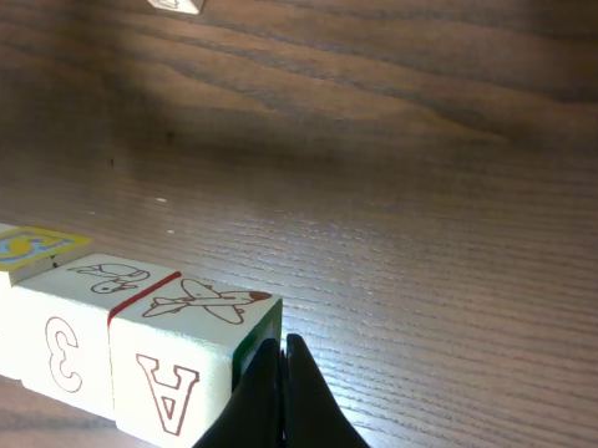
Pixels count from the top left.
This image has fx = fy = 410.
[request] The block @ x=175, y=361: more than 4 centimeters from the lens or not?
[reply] Yes.
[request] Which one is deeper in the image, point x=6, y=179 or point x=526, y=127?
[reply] Point x=6, y=179.
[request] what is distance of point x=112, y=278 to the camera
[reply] About 10.5 centimeters.
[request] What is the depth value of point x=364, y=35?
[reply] About 19.4 centimeters.
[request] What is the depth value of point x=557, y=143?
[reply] About 18.0 centimeters.
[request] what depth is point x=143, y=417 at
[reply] About 8.9 centimeters.
